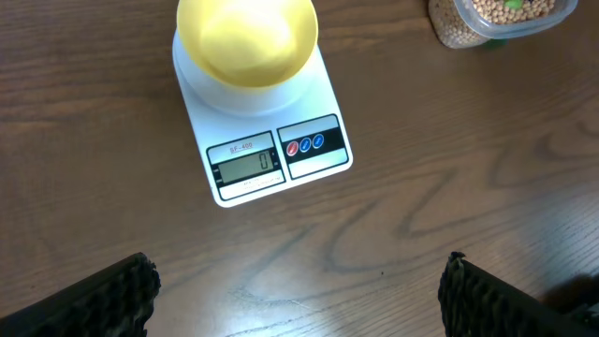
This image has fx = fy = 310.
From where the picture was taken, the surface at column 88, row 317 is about 7 centimeters away.
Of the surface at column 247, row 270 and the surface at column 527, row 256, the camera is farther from the surface at column 527, row 256.
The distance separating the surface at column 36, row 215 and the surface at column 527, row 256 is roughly 54 centimeters.
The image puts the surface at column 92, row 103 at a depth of 30 centimeters.
